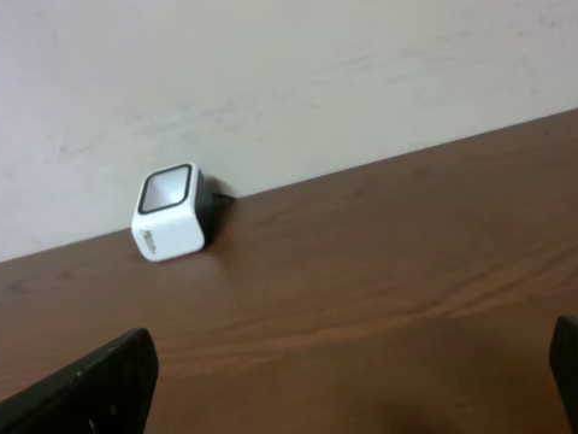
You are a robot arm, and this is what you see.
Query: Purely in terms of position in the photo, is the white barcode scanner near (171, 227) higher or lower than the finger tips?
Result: higher
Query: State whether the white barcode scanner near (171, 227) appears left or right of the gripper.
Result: left
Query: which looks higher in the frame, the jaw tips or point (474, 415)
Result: the jaw tips
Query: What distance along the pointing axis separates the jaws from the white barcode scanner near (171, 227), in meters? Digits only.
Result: 0.352
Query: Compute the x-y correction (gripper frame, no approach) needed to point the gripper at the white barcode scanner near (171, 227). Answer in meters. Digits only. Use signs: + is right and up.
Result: [-0.214, -0.139]
